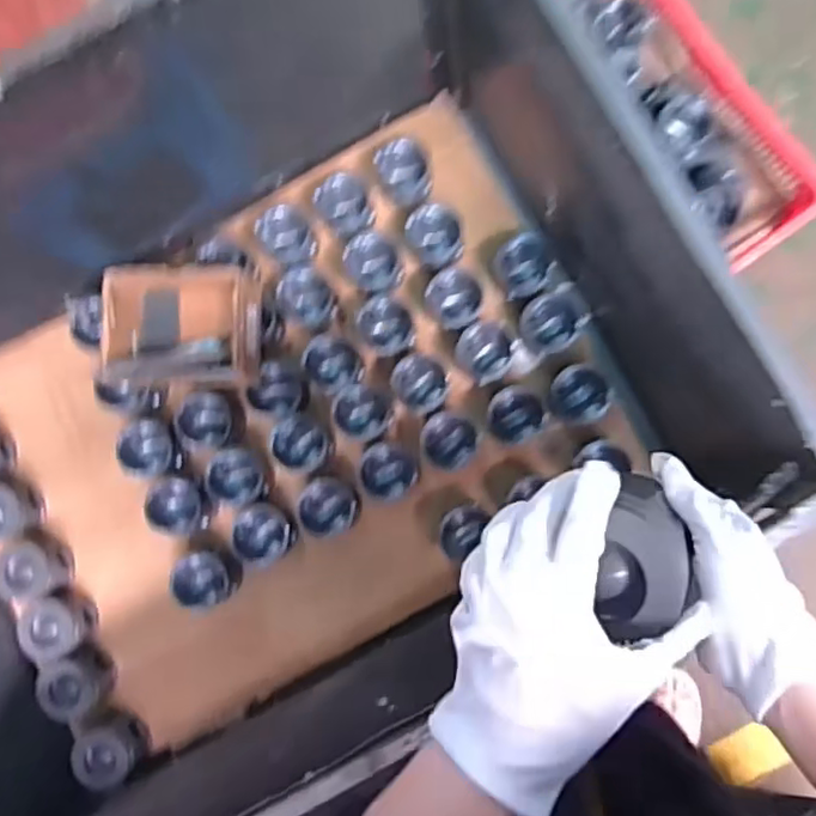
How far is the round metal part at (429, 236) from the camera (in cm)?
114.6
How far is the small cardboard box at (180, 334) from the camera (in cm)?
110.4
